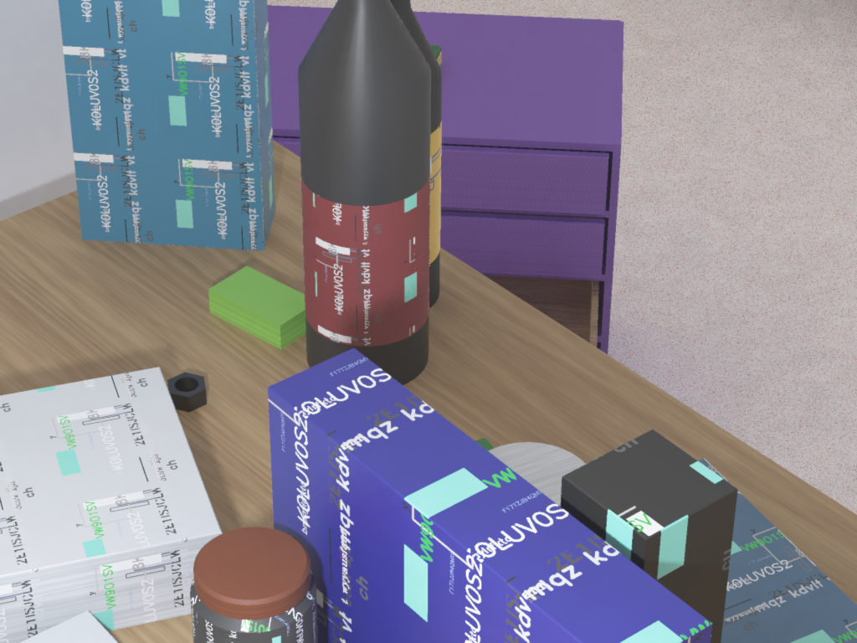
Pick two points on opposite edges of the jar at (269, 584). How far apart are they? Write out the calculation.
Real size ≈ 7.0 cm
Endpoints: (192, 584), (315, 584)
Size in pixels = 315 - 192 = 123 px
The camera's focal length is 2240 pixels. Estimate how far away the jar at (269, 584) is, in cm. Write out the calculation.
Depth = focal length * real size / size in pixels = 2240 * 7.0 / 123 = 127.5 cm
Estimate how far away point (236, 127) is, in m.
1.660
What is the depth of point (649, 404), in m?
1.567
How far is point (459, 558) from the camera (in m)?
1.156
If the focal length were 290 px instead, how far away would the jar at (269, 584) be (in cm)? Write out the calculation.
Depth = focal length * real size / size in pixels = 290 * 7.0 / 123 = 16.5 cm
